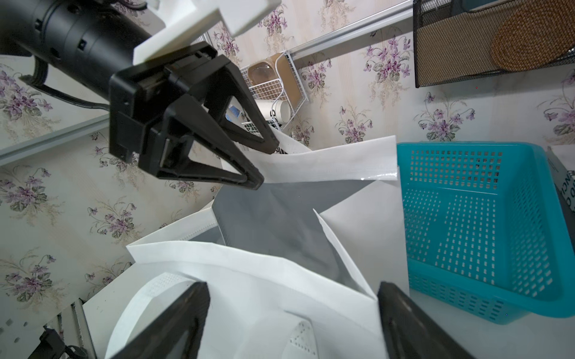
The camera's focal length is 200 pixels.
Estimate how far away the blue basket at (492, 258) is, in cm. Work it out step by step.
Physical size ≈ 32.9 cm
Opposite edges: (480, 142), (497, 323)
Apparent size = √((497 - 480)² + (323 - 142)²) = 182 px
Depth = focal length × physical size / apparent size = 200 × 32.9 / 182 = 36.2 cm
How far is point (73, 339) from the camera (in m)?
0.471
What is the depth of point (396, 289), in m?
0.082
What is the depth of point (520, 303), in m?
0.205
